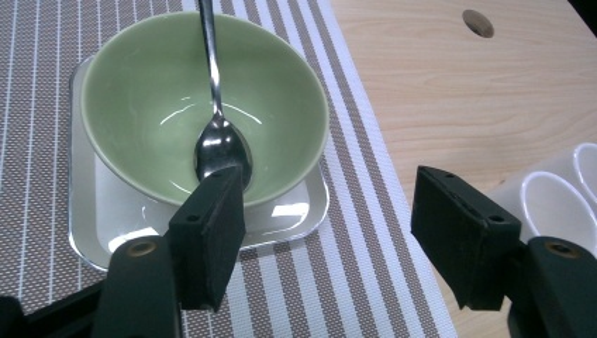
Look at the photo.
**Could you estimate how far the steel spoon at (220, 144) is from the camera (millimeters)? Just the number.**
184

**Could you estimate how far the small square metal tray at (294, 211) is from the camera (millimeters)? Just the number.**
214

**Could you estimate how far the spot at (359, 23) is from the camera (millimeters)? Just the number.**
324

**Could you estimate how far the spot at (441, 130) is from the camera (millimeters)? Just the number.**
294

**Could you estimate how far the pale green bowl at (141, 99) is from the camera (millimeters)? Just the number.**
179

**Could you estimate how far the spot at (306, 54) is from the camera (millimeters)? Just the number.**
282

